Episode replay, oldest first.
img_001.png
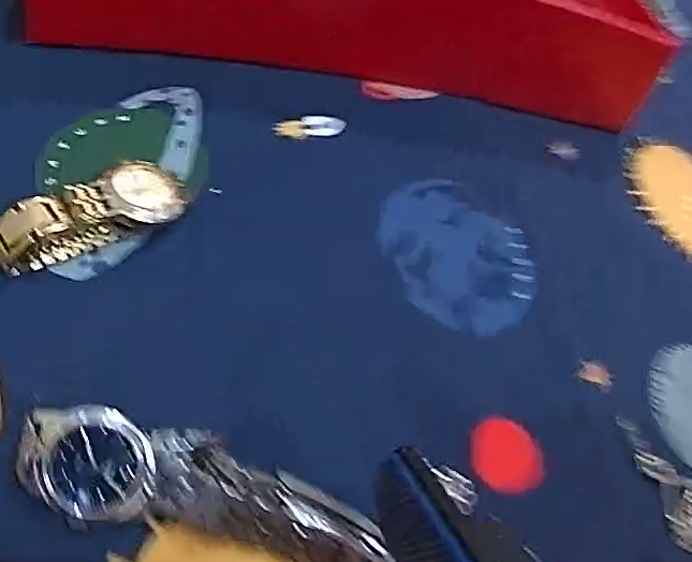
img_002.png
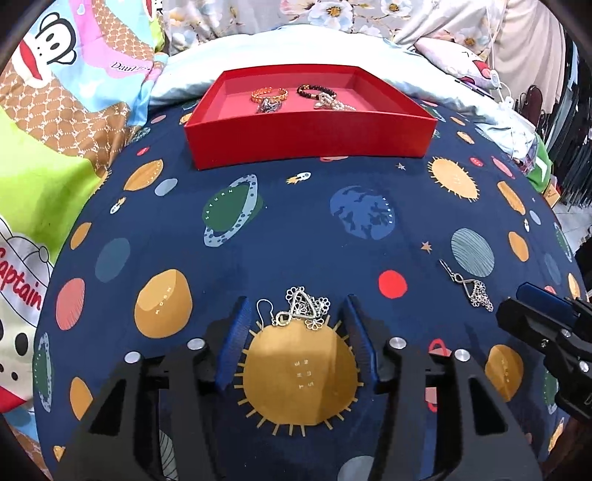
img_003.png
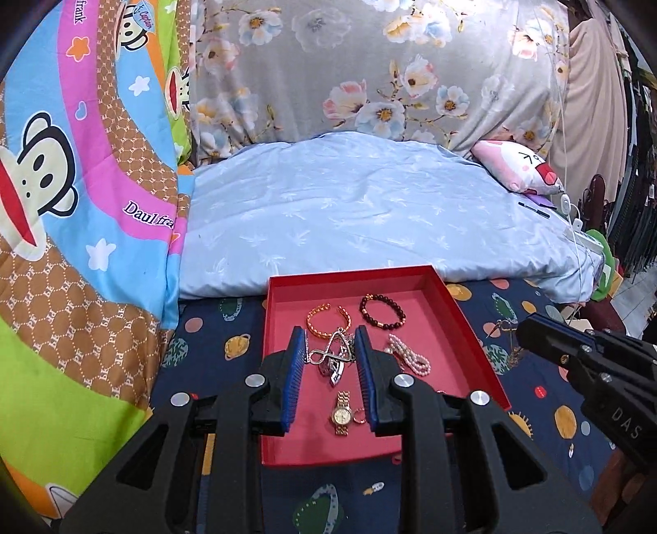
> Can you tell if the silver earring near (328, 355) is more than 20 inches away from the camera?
no
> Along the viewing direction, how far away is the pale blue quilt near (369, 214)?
roughly 20.3 inches
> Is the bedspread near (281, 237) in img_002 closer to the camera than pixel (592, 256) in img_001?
yes
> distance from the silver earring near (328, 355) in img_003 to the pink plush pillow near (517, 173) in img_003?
roughly 39.4 inches
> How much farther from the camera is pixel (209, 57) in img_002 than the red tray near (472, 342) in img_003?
7.1 inches
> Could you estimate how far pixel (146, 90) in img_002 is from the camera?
roughly 11.2 inches
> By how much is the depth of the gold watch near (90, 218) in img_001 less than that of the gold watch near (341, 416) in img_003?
2.7 inches
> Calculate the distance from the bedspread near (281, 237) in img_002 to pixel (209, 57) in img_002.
roughly 23.9 inches
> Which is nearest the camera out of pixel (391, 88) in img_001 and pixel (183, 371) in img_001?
pixel (183, 371) in img_001
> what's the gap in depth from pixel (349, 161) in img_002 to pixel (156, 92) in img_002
roughly 3.7 inches
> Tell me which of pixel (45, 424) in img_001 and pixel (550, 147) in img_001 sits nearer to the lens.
pixel (45, 424) in img_001
